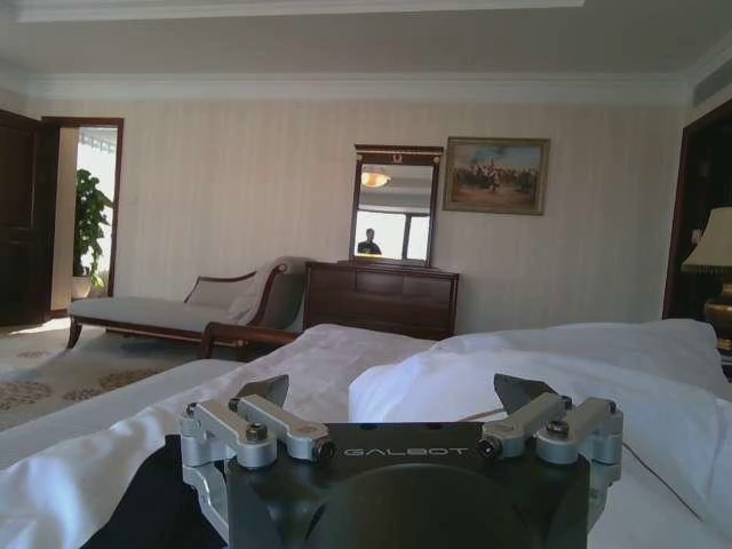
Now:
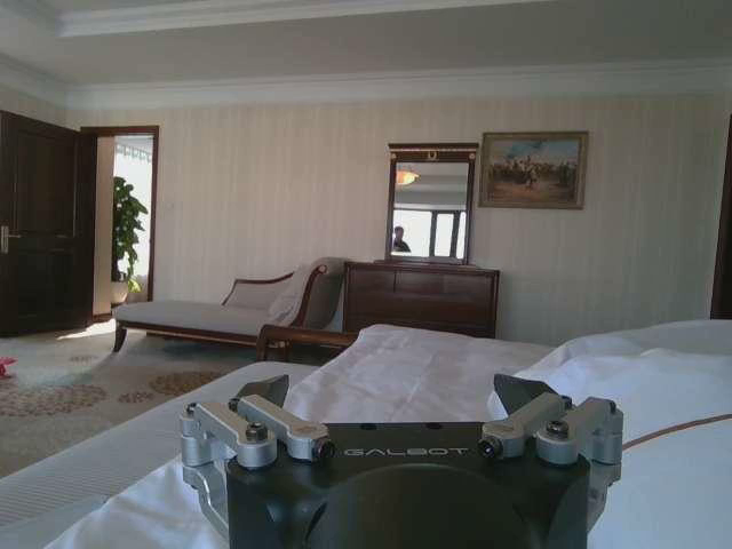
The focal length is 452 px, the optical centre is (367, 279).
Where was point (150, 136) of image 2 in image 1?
[115, 129]
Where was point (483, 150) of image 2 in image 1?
[448, 154]
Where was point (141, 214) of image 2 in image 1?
[106, 208]
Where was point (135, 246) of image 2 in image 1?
[100, 241]
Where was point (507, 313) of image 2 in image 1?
[468, 317]
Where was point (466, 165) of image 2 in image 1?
[430, 168]
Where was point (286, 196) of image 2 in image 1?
[251, 194]
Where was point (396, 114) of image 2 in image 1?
[363, 116]
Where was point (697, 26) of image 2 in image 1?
[650, 42]
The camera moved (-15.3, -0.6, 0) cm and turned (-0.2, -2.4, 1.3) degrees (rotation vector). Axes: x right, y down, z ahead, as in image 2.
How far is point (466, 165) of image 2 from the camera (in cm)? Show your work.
In image 1: (430, 168)
Lens distortion: small
Corrected for the turn = (430, 168) rotated by (0.2, 2.4, -1.3) degrees = (447, 164)
Disparity in x = 447 - 466 = -19 px
Pixels from centre = 447 - 367 = 80 px
Depth = (focal length * move right - pixels from centre * move ahead) / disparity = (452 * (-15.3) - 80 * 0) / (-19) = (-6915.6 - 0) / (-19) = -6915.6 / (-19) = 364.0 cm
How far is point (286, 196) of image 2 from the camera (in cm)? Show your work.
In image 1: (251, 194)
Lens distortion: small
Corrected for the turn = (251, 194) rotated by (0.2, 2.4, -1.3) degrees = (269, 196)
Disparity in x = 269 - 286 = -17 px
Pixels from centre = 269 - 367 = -98 px
Depth = (focal length * move right - pixels from centre * move ahead) / disparity = (452 * (-15.3) - (-98) * 0) / (-17) = (-6915.6 - 0) / (-17) = -6915.6 / (-17) = 406.8 cm
